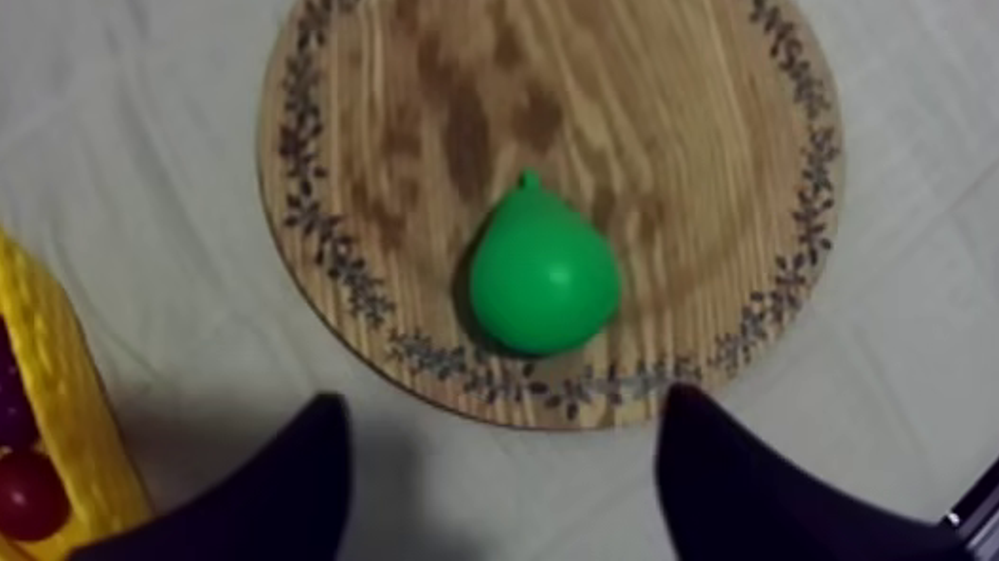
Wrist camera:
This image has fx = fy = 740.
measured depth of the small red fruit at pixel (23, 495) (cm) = 31
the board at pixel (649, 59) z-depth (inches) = 16
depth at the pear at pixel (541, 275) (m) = 0.33
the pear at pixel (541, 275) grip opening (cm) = 7
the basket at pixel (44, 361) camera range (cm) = 26
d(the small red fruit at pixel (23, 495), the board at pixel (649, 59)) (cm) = 42
